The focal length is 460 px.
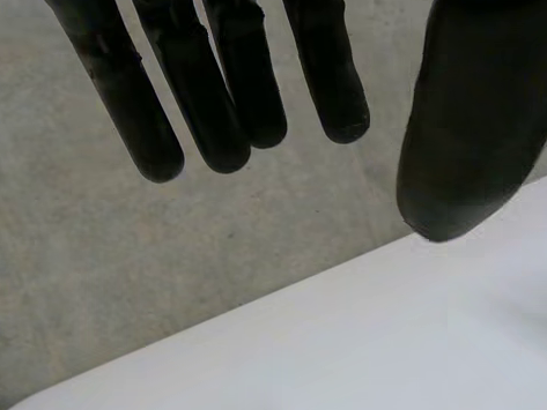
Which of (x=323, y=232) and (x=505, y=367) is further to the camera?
(x=323, y=232)

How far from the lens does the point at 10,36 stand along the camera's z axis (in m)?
0.559

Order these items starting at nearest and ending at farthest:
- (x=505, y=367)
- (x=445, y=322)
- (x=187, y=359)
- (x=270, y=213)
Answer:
(x=505, y=367)
(x=445, y=322)
(x=187, y=359)
(x=270, y=213)

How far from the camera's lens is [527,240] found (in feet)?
1.853

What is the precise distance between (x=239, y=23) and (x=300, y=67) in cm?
51.4

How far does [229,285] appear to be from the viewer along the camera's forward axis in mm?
649

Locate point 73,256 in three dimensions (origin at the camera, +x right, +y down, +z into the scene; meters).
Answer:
(-0.257, 0.067, 0.601)

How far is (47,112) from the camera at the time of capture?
0.576 meters

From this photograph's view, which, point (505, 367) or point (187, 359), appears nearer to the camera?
point (505, 367)

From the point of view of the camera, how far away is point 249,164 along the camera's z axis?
0.636 meters

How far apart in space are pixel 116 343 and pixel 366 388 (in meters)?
0.360

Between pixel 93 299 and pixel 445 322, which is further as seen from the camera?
pixel 93 299

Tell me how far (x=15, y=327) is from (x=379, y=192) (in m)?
0.525

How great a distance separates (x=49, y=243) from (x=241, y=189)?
25.3cm

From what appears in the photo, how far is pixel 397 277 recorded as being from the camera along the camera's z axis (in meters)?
0.584

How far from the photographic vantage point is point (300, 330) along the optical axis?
1.761 ft

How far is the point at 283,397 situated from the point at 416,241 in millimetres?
327

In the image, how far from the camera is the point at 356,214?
67.8 centimetres

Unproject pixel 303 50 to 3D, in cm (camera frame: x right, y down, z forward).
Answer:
(1.0, -5.0, 14.5)

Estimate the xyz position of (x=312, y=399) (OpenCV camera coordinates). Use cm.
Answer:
(3.7, 18.0, 42.6)

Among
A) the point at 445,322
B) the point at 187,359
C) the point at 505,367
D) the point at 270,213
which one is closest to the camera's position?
the point at 505,367

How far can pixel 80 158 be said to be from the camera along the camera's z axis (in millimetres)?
590

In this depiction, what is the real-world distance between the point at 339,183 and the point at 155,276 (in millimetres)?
290
